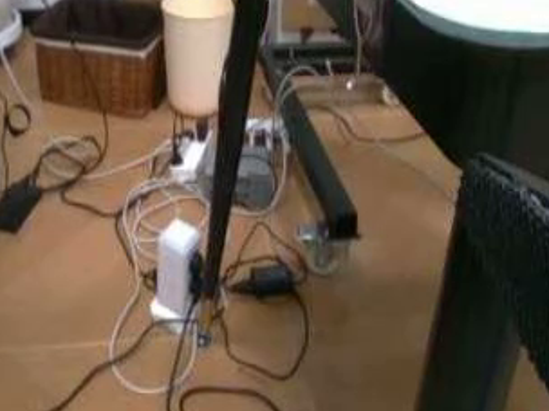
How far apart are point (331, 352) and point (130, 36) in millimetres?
1238

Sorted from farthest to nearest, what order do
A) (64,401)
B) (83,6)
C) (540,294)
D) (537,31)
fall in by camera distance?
(83,6)
(64,401)
(537,31)
(540,294)

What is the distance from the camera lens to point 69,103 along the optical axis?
6.276 ft

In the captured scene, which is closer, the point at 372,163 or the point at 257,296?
the point at 257,296

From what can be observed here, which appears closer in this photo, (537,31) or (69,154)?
(537,31)

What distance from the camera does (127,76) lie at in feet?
6.099

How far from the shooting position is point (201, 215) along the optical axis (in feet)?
5.080

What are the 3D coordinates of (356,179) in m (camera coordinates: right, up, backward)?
(0.228, 0.058, -1.749)

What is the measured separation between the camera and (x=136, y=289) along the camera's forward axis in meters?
1.323

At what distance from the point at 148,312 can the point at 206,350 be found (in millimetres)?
151

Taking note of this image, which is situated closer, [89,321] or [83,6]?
[89,321]

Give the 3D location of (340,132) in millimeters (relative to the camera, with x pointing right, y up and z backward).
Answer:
(204, 178, -1949)

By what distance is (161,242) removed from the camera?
1.195 metres

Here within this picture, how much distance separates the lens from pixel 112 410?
3.543ft

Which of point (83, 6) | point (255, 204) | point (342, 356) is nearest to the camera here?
point (342, 356)

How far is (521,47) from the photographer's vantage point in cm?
20.9

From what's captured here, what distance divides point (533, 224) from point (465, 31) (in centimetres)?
11.9

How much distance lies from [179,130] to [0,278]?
2.377 feet

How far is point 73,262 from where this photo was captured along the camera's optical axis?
1.361 m

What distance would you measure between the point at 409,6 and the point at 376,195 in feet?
4.849

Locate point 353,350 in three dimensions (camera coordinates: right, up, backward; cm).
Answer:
(15.6, -22.4, -126.8)

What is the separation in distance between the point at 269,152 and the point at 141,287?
0.524 meters

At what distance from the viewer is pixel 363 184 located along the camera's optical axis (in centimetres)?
173.0
